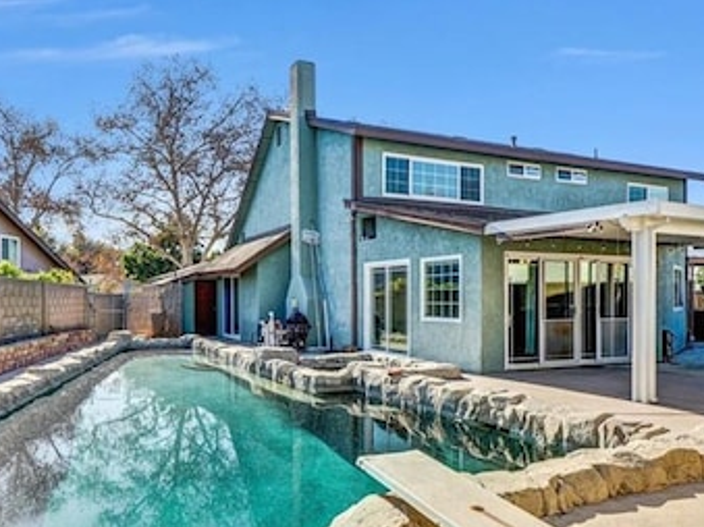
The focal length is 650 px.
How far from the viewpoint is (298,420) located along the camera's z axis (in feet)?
34.4

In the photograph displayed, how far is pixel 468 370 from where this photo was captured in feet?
42.3

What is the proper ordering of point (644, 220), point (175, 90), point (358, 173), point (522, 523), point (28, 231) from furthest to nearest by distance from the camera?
1. point (175, 90)
2. point (28, 231)
3. point (358, 173)
4. point (644, 220)
5. point (522, 523)

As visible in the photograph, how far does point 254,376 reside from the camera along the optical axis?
15130 millimetres

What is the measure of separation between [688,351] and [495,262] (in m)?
8.31

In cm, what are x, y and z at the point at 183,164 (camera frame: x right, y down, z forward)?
(-779, -450, 2991)

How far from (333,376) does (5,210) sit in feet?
44.8

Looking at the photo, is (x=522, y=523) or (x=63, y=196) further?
(x=63, y=196)

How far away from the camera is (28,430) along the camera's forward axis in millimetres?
9402

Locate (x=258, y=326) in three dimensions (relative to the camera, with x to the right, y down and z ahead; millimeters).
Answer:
(-2892, 1951, 19730)

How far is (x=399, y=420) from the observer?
34.3 feet

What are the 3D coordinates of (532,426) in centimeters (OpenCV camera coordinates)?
(239, 219, 884)

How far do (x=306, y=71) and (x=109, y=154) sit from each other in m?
15.1

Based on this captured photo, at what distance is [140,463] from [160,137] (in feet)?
78.2

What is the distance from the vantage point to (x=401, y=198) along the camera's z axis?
17148mm

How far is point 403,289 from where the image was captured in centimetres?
1498

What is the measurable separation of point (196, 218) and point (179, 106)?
16.7 ft

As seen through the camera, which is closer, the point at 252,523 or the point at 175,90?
the point at 252,523

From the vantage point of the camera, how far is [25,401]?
11.6 metres

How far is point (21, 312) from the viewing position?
619 inches

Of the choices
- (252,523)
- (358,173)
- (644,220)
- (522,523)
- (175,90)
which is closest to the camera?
(522,523)

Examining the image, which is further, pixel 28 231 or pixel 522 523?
pixel 28 231

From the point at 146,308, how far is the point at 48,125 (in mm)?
11816
